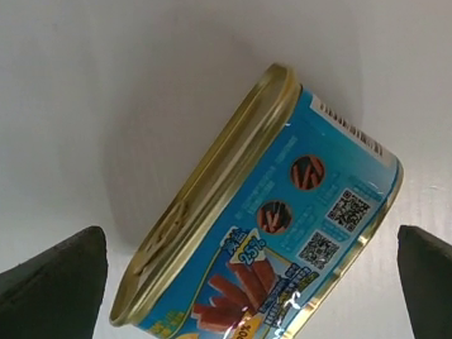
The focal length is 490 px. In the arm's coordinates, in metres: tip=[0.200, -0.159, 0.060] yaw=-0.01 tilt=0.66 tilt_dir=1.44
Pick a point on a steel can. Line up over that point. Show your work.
Steel can: pixel (293, 190)
Spot straight below the gripper: (251, 239)
Offset right in the picture ≈ 0.013 m
Offset up in the picture ≈ 0.015 m
Picture right, in the arm's axes = (cos(yaw), sin(yaw)) = (cos(-0.01), sin(-0.01)) = (1.000, -0.010)
Picture up, in the arm's axes = (-sin(yaw), cos(yaw)) = (0.010, 1.000)
Move = offset right * picture right + offset up * picture up = 0.013 * (1.000, -0.010) + 0.015 * (0.010, 1.000) = (0.013, 0.015) m
Target = tip + move = (0.200, -0.159) + (0.013, 0.015) = (0.213, -0.144) m
Distance to move = sqrt(0.013^2 + 0.015^2) = 0.01985 m
Already lined up (within 0.02 m)? 0.01985 < 0.02, so yes
